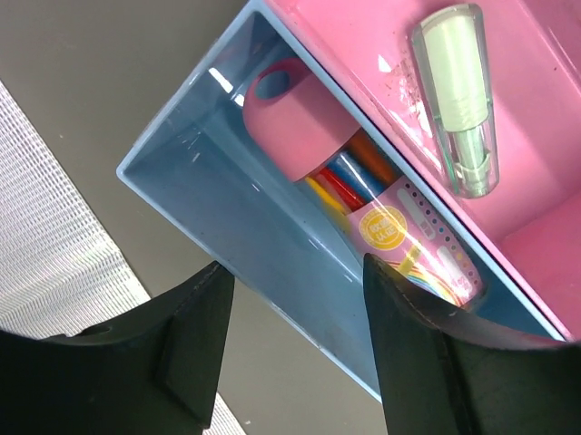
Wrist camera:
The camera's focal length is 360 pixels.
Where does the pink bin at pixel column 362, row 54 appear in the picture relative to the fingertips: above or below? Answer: Above.
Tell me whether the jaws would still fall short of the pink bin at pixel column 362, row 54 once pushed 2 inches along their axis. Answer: Yes.
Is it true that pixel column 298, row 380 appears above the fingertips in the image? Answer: No.
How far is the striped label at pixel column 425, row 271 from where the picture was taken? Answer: 5.9 inches.
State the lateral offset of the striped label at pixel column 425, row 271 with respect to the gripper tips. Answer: Right: 2.2 inches.
